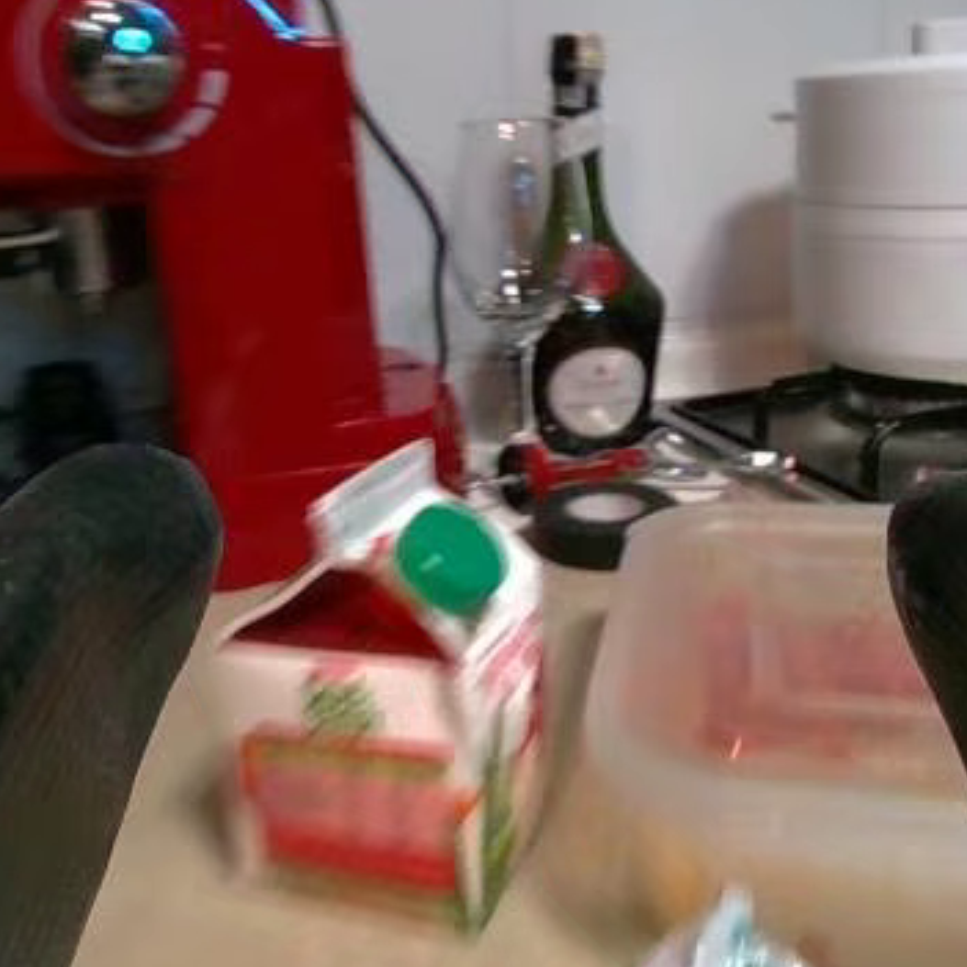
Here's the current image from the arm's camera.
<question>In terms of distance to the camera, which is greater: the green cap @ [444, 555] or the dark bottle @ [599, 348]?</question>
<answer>the dark bottle</answer>
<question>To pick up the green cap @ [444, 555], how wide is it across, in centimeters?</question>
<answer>2.8 centimeters</answer>
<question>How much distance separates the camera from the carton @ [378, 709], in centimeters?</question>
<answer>27.2 centimeters</answer>
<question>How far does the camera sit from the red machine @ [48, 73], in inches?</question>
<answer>17.0 inches</answer>
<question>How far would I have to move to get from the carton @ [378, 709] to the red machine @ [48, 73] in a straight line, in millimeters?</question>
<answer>294 millimeters</answer>
